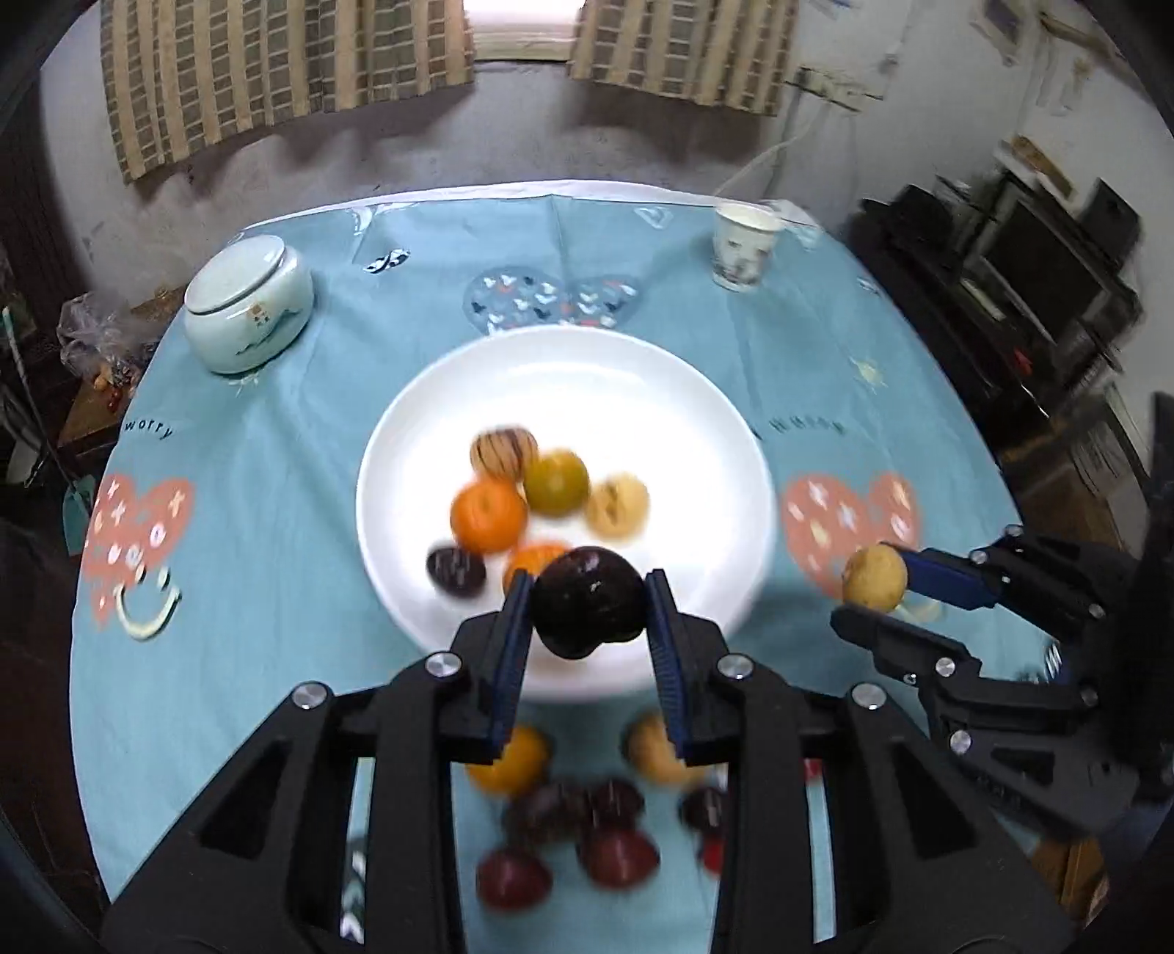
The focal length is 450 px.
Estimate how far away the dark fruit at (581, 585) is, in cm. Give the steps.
Real size ~ 2.7 cm
Endpoints: (568, 550), (603, 645)
Size in pixels = sqrt((603 - 568)**2 + (645 - 550)**2) = 101 px
Depth = focal length * real size / size in pixels = 450 * 2.7 / 101 = 12.0 cm
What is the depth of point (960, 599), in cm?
12.3
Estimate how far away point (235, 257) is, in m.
0.28
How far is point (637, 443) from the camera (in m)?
0.32
